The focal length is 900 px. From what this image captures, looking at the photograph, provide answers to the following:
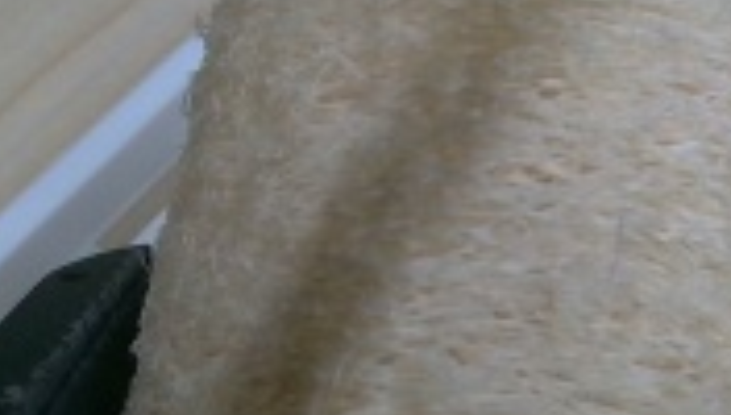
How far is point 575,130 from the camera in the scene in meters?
0.065

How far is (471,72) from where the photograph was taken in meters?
0.068

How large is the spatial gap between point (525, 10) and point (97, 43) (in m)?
0.123

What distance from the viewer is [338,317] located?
62 mm

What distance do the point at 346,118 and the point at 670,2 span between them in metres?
0.027

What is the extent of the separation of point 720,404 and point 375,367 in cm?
2.3

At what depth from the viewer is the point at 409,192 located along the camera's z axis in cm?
6.5

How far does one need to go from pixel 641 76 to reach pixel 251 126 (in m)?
0.030

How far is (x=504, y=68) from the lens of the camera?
68 millimetres

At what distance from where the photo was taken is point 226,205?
0.072 metres

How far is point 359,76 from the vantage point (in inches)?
2.78

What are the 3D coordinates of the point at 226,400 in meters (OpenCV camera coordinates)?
(-0.010, 0.014, 0.064)

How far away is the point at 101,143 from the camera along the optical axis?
0.478 ft

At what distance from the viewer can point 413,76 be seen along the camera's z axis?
69 mm

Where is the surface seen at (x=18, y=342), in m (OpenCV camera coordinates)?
(-0.028, 0.011, 0.074)

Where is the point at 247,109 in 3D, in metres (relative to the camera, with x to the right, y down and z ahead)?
(-0.010, -0.008, 0.074)

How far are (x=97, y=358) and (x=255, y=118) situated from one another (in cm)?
2.4

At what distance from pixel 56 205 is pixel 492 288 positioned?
9.8cm
